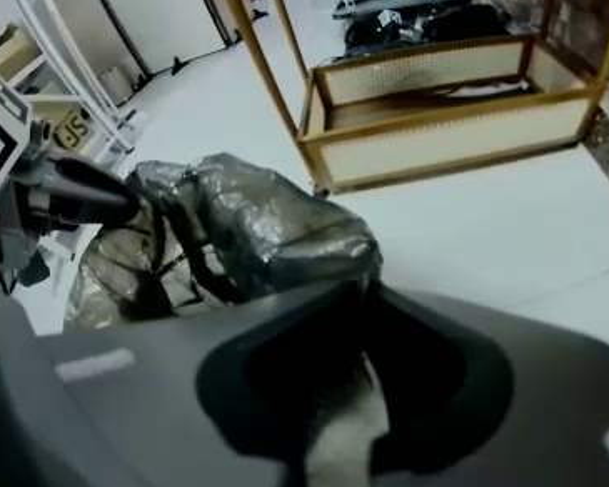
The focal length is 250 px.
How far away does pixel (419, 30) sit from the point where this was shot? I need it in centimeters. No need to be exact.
Around 65cm.
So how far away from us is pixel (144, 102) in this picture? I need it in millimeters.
Around 1534mm.
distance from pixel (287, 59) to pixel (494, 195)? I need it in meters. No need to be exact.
Around 1.16m.
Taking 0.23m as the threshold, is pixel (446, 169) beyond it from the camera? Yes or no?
Yes.
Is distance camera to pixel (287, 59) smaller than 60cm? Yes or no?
No.
